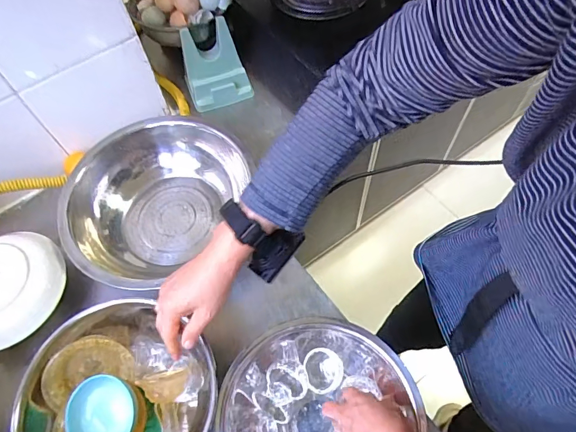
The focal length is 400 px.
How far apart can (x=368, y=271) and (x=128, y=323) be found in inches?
46.15

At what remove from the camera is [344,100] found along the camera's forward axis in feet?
1.193

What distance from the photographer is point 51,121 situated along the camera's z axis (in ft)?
2.129

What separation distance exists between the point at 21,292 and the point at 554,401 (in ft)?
2.118

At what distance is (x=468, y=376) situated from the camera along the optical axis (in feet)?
1.769

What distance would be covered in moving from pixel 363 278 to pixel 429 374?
0.452m

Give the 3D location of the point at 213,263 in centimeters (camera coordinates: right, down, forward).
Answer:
(-7.6, 4.9, 40.4)

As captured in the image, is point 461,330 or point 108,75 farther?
point 108,75

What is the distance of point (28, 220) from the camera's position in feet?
2.271

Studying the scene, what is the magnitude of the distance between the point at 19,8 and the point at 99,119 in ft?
0.681

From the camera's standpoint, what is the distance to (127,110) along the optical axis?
716mm

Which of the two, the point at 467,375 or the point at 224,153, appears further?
the point at 224,153

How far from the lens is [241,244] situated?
401 millimetres

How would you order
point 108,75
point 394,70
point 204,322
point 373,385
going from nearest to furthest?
point 394,70, point 204,322, point 373,385, point 108,75

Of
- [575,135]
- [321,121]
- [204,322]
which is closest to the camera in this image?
[575,135]

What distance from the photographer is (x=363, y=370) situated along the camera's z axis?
0.522 metres

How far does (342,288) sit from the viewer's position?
1574 millimetres

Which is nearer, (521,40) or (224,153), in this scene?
(521,40)

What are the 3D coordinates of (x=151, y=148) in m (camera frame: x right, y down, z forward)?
(-0.233, -0.113, 0.685)

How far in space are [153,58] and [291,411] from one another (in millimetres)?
758

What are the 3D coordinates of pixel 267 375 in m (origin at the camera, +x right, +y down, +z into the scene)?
(-0.027, 0.213, 0.522)

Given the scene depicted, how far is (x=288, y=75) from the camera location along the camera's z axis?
950mm

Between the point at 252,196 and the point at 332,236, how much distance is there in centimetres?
98.3
